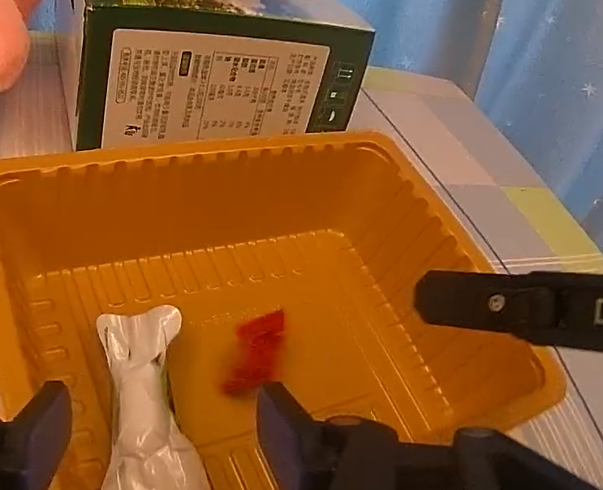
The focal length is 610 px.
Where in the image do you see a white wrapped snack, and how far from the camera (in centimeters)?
(153, 440), 24.9 centimeters

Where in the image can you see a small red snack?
(255, 355)

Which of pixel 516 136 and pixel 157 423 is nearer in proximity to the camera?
pixel 157 423

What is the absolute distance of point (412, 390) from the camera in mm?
352

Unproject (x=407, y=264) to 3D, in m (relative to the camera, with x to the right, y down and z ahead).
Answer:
(0.068, 0.012, 0.387)

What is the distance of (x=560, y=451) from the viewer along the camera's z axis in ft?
1.166

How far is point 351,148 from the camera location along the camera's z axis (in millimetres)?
394

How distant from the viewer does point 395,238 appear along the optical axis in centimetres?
39.3

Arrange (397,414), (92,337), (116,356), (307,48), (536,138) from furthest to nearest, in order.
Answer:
(536,138), (307,48), (397,414), (92,337), (116,356)

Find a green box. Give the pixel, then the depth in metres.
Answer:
(223, 75), 0.394 metres

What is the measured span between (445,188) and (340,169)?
0.570 ft

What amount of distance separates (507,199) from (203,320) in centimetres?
35.3

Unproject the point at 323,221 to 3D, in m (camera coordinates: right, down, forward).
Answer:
(0.015, -0.016, 0.415)

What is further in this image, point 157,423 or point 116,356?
point 116,356

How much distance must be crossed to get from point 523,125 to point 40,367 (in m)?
0.810

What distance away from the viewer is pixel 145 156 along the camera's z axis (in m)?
0.317

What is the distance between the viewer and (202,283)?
355mm

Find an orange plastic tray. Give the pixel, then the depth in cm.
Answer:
[183, 157], 32.9 cm

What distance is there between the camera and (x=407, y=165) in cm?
39.6

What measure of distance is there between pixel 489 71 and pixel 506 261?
43.7cm

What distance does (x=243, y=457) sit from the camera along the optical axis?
28.3 centimetres
